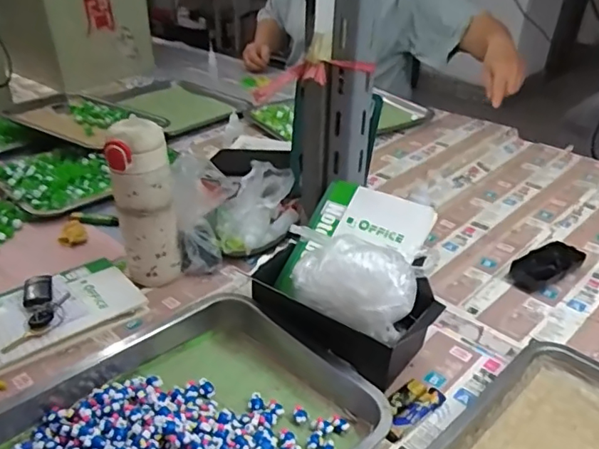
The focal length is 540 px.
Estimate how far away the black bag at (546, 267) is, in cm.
71.0
